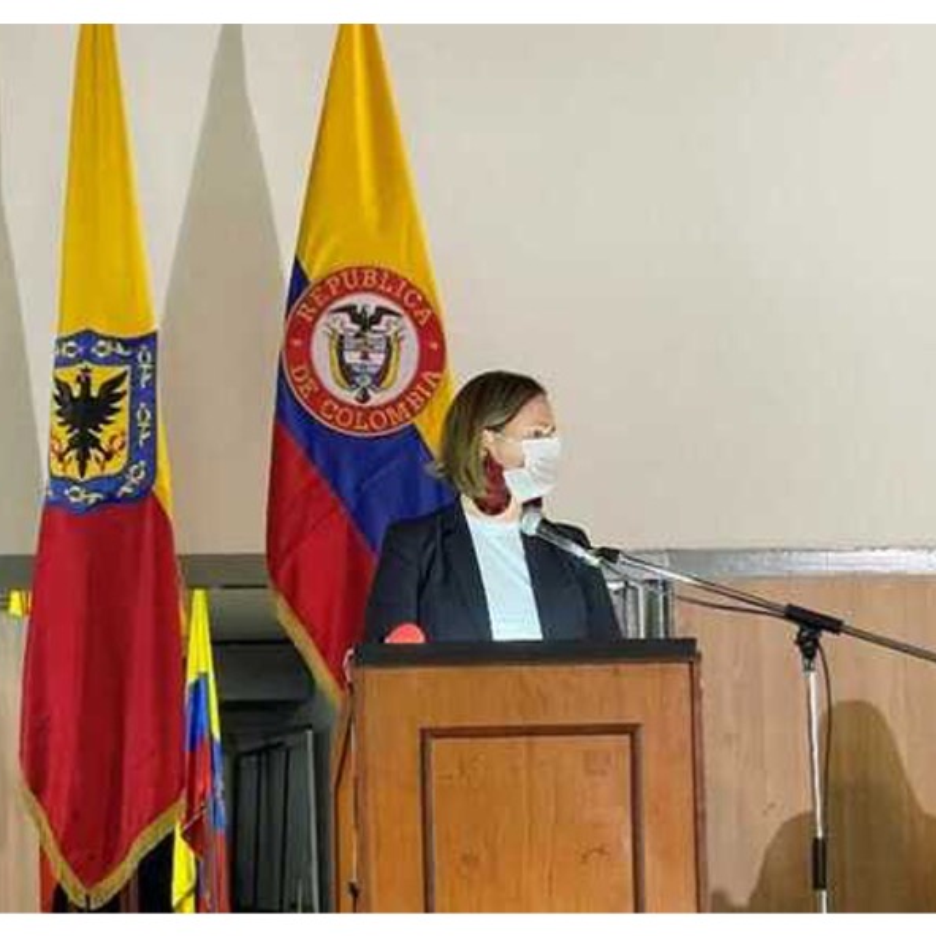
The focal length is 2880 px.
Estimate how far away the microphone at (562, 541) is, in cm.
493.6
